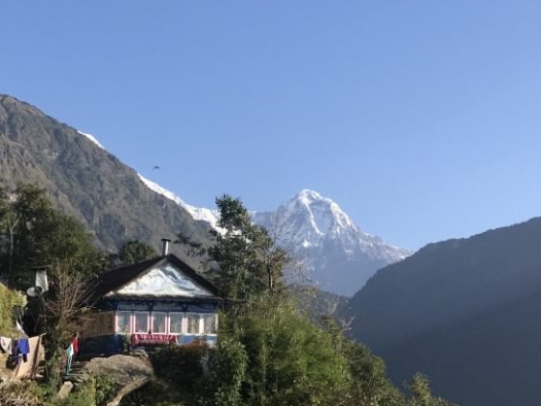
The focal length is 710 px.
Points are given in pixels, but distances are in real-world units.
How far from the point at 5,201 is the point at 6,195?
11.7 ft

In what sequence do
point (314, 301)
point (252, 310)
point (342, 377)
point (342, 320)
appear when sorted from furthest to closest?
point (314, 301), point (342, 320), point (252, 310), point (342, 377)

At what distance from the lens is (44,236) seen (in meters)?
53.5

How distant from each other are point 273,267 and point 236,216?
6373 mm

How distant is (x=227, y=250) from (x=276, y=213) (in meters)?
4.49

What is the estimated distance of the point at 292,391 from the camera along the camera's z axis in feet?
74.2

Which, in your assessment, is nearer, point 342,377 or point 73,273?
point 342,377

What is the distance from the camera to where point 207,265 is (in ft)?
169

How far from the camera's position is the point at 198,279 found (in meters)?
38.1

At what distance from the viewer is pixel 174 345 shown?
34.0 m

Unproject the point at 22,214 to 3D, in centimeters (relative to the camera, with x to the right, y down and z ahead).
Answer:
(-1852, 87, 5491)

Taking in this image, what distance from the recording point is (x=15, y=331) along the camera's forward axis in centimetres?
2935

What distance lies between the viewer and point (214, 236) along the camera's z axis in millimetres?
49741

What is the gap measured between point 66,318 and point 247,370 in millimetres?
10863

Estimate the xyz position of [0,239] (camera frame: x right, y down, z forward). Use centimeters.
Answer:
(-2061, 278, 5639)

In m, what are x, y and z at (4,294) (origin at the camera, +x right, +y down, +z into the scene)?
(-10.51, 3.61, 29.24)

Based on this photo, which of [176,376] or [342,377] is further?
[176,376]

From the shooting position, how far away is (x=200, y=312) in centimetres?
3766

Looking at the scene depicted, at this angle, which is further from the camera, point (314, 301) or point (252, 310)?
point (314, 301)

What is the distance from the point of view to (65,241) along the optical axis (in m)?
52.2

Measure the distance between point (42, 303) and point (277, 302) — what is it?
37.3 feet

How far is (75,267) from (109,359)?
21322 mm

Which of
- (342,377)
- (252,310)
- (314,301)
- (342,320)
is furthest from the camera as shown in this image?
(314,301)
